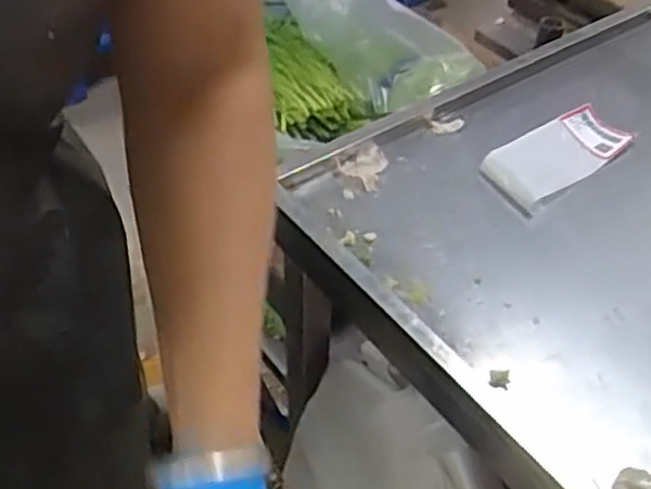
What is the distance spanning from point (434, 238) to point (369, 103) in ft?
1.10

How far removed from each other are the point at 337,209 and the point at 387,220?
0.157 ft

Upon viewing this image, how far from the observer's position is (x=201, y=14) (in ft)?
1.12

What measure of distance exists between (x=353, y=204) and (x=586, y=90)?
365 millimetres

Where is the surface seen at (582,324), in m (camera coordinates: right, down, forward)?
(0.212, 0.067, 0.620)

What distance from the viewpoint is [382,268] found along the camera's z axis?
644mm

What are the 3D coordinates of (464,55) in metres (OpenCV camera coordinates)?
(0.173, -0.235, 0.946)

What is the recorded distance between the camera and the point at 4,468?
49.6 centimetres

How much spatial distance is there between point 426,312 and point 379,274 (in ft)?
0.18

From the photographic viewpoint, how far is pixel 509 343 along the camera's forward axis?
59.3 cm

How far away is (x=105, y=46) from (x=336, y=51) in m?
0.66

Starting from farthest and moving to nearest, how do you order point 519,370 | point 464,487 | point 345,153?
point 345,153 > point 464,487 > point 519,370

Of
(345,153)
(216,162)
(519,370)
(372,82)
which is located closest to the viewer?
(216,162)

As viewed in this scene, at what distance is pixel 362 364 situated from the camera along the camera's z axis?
0.80m

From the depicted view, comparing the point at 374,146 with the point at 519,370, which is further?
the point at 374,146

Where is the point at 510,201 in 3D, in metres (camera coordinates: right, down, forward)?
(0.176, -0.040, 0.716)

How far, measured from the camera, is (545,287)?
25.72 inches

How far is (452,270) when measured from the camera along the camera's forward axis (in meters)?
0.65

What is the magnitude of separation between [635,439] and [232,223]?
0.35 metres

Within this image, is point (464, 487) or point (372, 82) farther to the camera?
point (372, 82)

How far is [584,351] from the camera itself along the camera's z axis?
58.6 centimetres

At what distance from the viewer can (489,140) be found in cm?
77.4
